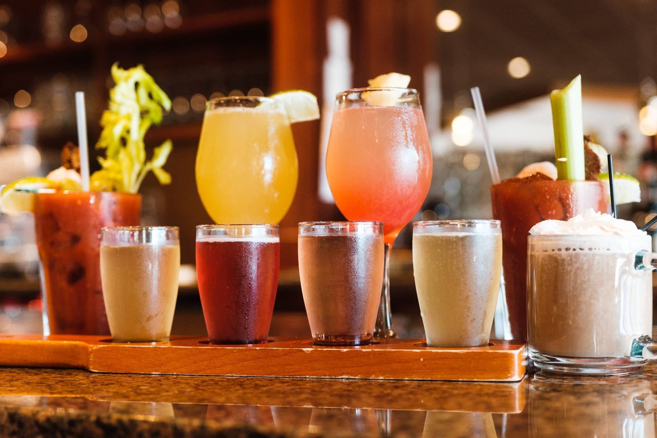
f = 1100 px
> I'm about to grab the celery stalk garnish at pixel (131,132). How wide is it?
6.3 centimeters.
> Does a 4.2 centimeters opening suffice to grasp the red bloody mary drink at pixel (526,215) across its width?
No.
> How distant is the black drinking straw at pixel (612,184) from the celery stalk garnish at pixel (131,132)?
43.6 centimeters.
